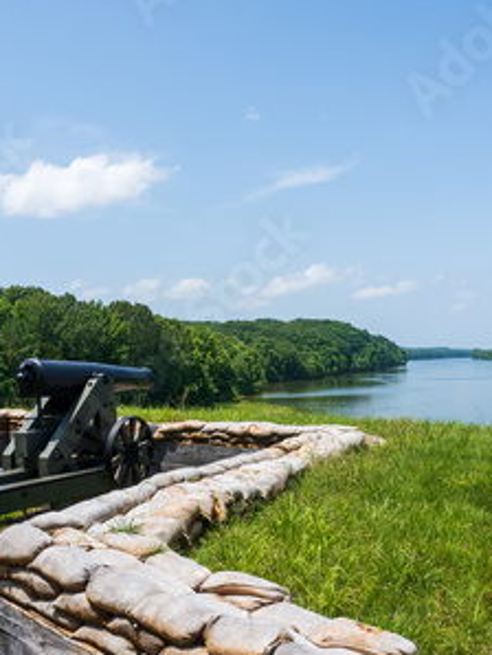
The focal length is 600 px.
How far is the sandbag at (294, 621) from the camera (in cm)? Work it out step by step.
Endpoints: (251, 613), (329, 619)
Real size ≈ 31.5 cm
Apparent size = √((329 - 251)² + (619 - 613)²) = 78 px
Depth = focal length × real size / apparent size = 600 × 31.5 / 78 = 242.3 cm
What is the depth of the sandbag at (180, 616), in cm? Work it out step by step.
Endpoints: (130, 614), (220, 614)
Real size ≈ 35.0 cm
Apparent size = 220 - 130 = 90 px
Depth = focal length × real size / apparent size = 600 × 35.0 / 90 = 233.3 cm
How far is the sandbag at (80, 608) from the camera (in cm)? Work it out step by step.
Endpoints: (57, 595), (107, 619)
Real size ≈ 24.8 cm
Apparent size = √((107 - 57)² + (619 - 595)²) = 55 px
Depth = focal length × real size / apparent size = 600 × 24.8 / 55 = 270.5 cm
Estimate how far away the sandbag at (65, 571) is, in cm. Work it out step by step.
Endpoints: (37, 554), (85, 586)
Real size ≈ 27.6 cm
Apparent size = √((85 - 37)² + (586 - 554)²) = 58 px
Depth = focal length × real size / apparent size = 600 × 27.6 / 58 = 285.5 cm
